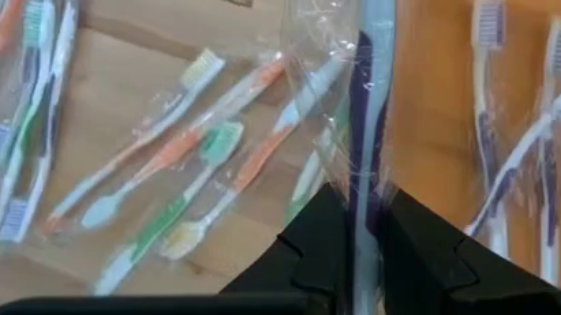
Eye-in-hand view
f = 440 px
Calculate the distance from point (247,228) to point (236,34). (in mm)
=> 125 mm
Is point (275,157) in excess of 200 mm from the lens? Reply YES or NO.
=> YES
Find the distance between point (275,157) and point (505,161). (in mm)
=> 136 mm
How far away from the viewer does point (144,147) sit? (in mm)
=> 311 mm
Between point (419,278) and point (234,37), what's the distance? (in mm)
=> 237 mm
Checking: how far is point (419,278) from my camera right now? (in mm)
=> 69 mm
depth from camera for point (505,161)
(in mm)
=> 234 mm
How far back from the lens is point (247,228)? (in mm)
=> 299 mm
